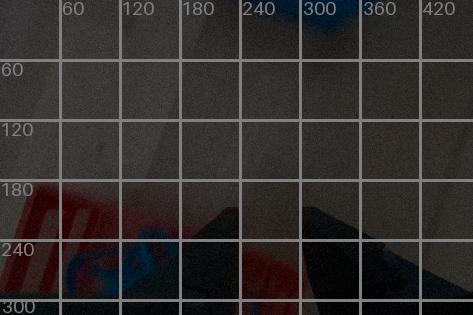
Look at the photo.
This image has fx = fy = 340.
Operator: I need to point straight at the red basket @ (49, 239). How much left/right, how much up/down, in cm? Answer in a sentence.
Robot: Lining the jaws up with the red basket @ (49, 239) requires a translation of 12.2 cm left and 5.1 cm down.
